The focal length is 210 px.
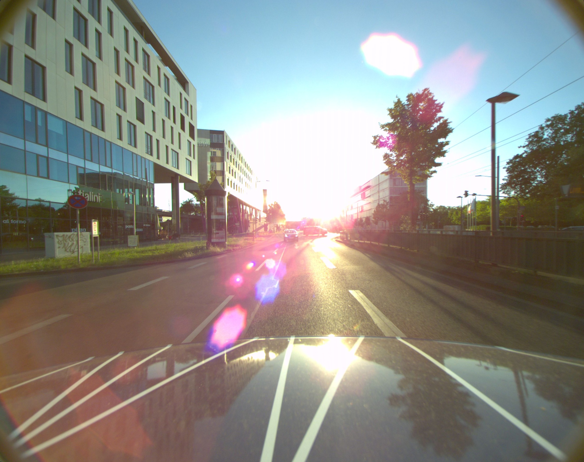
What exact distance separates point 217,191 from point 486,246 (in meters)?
14.7

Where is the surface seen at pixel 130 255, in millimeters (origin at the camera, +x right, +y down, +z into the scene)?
(-9580, 1273, 12076)

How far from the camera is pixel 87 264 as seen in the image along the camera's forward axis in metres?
9.17

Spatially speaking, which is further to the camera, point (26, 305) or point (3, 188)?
point (3, 188)

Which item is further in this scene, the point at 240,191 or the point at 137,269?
the point at 240,191

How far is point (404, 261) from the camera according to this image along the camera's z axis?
8839 mm

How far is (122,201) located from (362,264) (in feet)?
84.9

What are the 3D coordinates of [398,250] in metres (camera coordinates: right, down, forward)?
(5.44, 0.88, 10.60)

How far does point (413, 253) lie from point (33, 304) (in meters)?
12.7

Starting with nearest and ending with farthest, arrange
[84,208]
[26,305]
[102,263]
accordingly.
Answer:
[26,305], [84,208], [102,263]

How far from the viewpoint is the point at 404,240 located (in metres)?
9.85

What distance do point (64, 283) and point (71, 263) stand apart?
406 cm

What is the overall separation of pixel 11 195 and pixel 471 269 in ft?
83.5

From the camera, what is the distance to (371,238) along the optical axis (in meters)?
14.2

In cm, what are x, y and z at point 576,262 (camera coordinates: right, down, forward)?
(523, 54, 379)

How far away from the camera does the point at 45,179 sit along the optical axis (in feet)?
51.1

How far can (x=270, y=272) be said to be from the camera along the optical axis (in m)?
8.21

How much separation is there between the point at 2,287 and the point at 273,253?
11.0 m

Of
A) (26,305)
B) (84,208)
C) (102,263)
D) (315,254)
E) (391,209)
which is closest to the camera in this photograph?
(26,305)

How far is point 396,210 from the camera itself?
219ft

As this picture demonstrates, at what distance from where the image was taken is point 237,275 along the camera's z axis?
7723 millimetres

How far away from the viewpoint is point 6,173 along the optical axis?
13.5m

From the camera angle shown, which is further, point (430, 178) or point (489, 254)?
point (430, 178)
